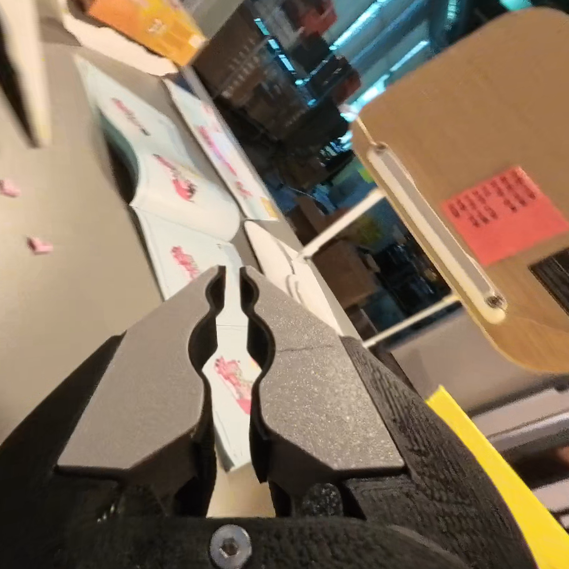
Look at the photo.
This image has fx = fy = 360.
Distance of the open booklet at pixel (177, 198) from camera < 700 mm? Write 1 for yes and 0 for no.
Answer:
1
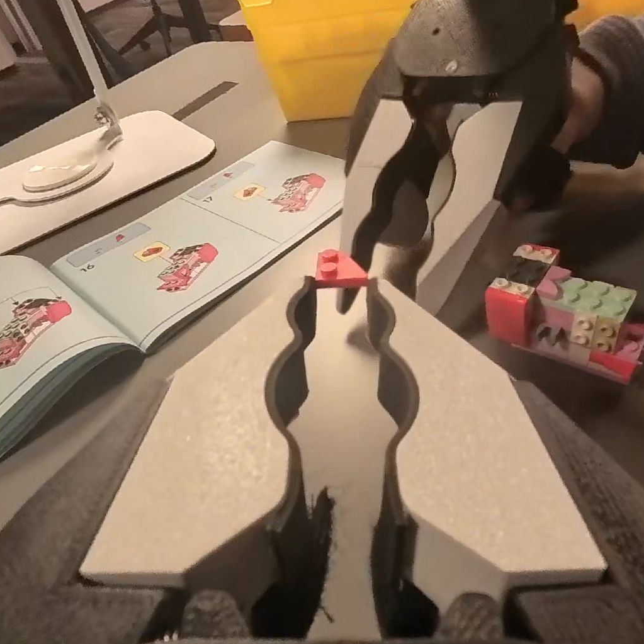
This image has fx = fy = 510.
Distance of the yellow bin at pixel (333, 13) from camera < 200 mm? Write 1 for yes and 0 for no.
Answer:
0
